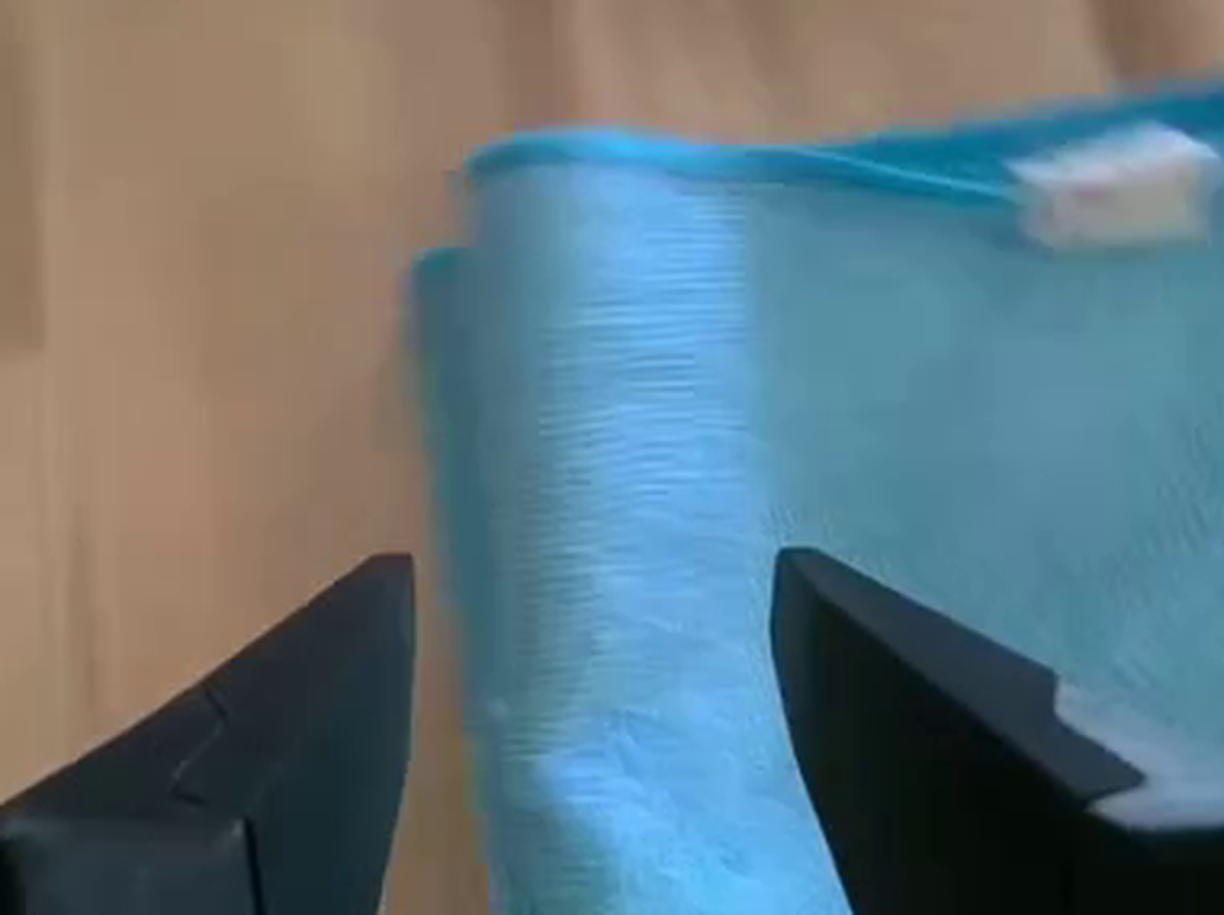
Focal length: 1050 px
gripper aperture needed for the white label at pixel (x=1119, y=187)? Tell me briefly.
Looks like 2.0 centimeters.

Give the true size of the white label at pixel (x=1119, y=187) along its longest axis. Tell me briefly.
Maybe 3.1 centimeters.

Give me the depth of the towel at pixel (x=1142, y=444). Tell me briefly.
About 16.0 centimeters from the camera.

